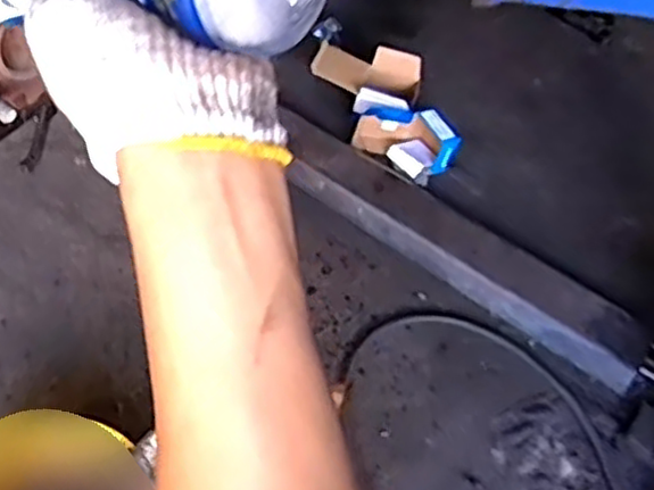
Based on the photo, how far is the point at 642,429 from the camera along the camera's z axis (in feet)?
5.926

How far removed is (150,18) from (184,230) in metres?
0.075

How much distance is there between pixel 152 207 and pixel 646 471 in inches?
65.37

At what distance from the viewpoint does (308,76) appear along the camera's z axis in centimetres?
214.5

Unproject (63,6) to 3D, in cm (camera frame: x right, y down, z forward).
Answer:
(-9.1, -8.4, 25.0)

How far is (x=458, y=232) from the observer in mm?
1981

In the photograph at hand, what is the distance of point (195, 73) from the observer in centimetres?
25.3

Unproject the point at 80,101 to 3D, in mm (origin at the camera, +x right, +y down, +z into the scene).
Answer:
(-87, -51, 258)

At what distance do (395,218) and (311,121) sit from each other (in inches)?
13.77

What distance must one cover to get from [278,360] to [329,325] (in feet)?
4.834

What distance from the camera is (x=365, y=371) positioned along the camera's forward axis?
172.2 centimetres

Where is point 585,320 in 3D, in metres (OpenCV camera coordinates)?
(0.532, 0.153, 1.881)

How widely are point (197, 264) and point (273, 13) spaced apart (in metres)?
0.088

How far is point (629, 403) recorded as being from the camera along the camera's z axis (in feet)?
6.059

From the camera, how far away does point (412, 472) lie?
1614 millimetres

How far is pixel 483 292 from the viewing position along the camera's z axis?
6.356 ft

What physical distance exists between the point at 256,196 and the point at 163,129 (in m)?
0.040

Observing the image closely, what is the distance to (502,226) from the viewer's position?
220.3cm
